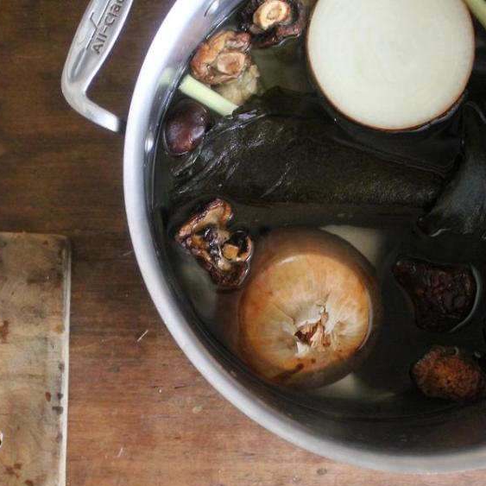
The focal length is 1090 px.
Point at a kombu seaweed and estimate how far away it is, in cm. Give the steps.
Position in the image: (304, 160)
Edges: (177, 160), (444, 171)
Apparent size = √((444 - 177)² + (171 - 160)²) = 267 px
Physical size ≈ 13.9 cm
Depth = focal length × physical size / apparent size = 1090 × 13.9 / 267 = 56.7 cm
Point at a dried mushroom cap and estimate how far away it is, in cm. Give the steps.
Position in the image: (217, 244)
Edges: (198, 212), (240, 283)
Apparent size = √((240 - 198)² + (283 - 212)²) = 82 px
Physical size ≈ 4.2 cm
Depth = focal length × physical size / apparent size = 1090 × 4.2 / 82 = 55.8 cm
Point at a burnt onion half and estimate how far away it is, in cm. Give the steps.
Position in the image: (306, 310)
Edges: (293, 386), (322, 232)
Apparent size = √((322 - 293)² + (386 - 232)²) = 157 px
Physical size ≈ 7.9 cm
Depth = focal length × physical size / apparent size = 1090 × 7.9 / 157 = 54.8 cm
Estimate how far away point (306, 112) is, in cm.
56.9
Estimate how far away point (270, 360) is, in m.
0.554
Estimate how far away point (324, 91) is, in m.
0.560
